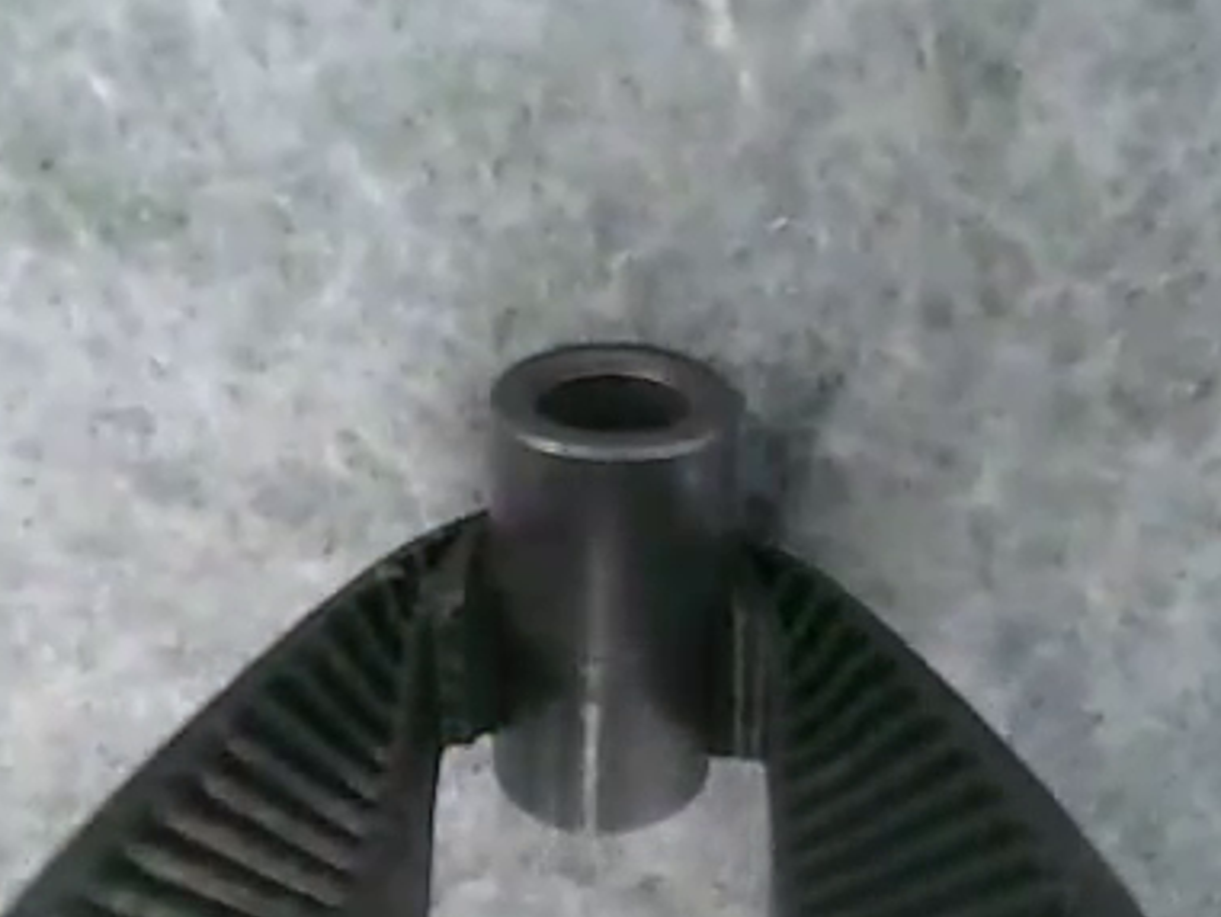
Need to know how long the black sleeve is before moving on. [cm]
3.9

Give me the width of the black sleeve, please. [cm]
1.8

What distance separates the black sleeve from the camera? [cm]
10.5

